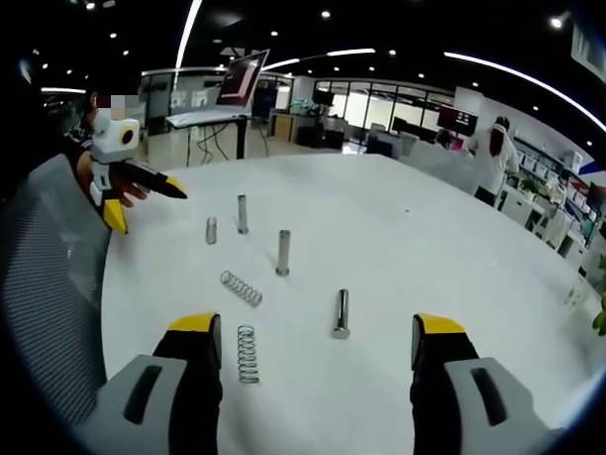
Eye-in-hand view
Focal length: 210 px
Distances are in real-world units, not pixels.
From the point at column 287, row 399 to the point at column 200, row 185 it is 46.1 centimetres.
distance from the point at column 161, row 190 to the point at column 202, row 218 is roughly 8.7 centimetres
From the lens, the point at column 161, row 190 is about 28.2 centimetres away.
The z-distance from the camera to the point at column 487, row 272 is 28.1 centimetres.
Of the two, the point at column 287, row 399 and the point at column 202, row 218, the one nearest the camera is the point at column 287, row 399.
